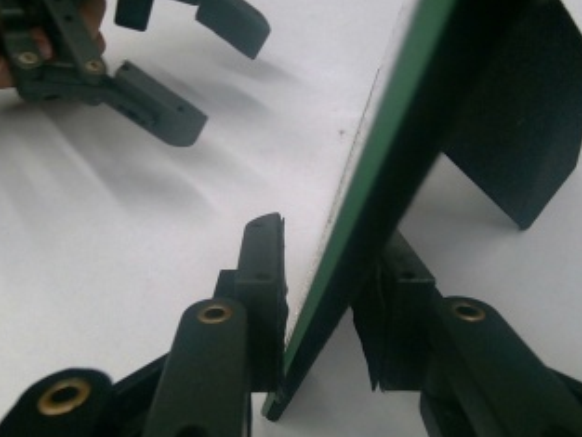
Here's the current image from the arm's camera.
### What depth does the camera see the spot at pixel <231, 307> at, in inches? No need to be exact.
3 inches

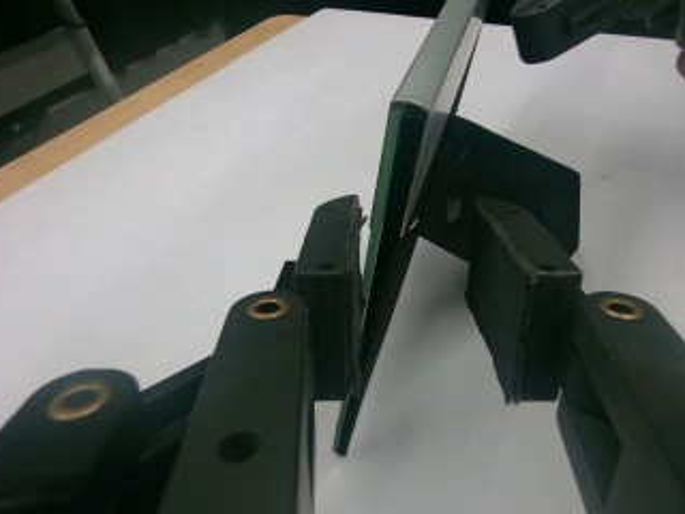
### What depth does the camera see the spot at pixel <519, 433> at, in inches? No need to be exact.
7 inches

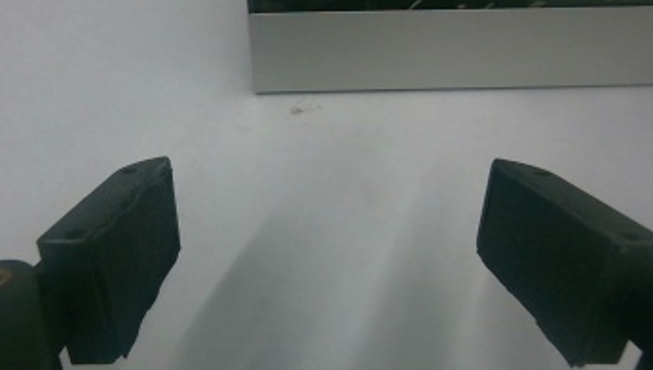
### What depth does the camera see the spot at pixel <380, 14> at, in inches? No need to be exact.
5 inches

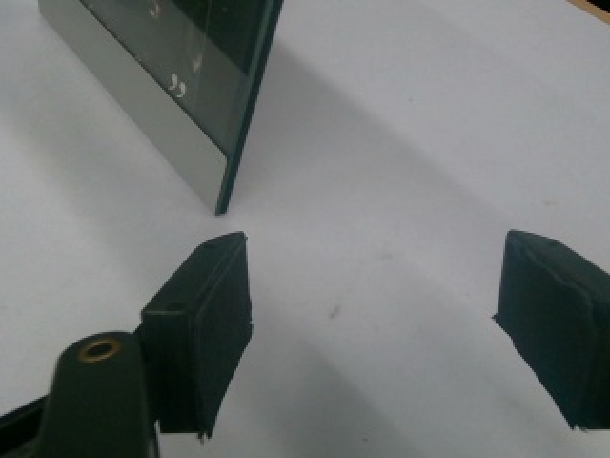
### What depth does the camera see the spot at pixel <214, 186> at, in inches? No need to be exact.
6 inches

